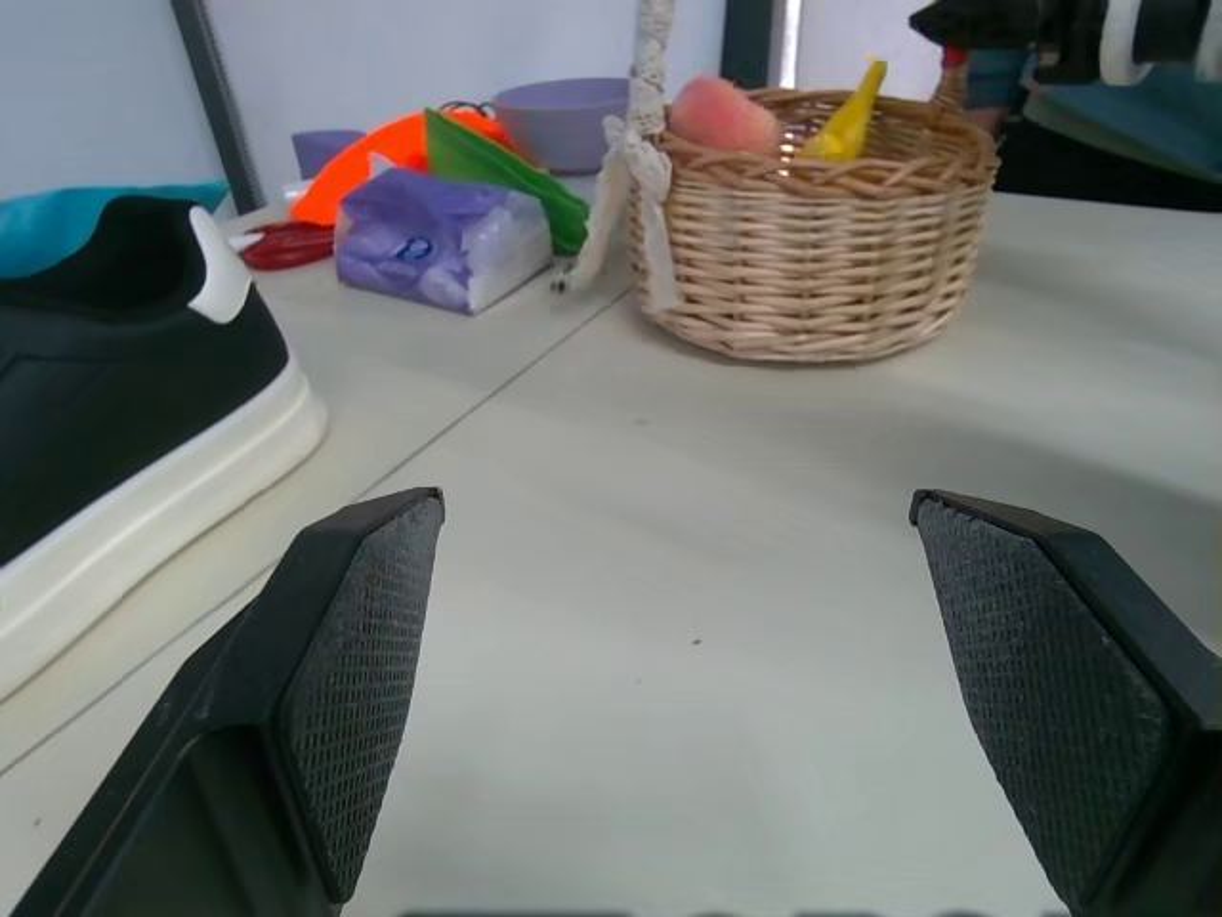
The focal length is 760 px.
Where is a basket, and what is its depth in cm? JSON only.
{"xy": [787, 258], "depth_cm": 36.5}
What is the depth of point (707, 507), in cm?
30.5
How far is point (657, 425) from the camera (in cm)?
35.9
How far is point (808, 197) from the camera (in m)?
0.35
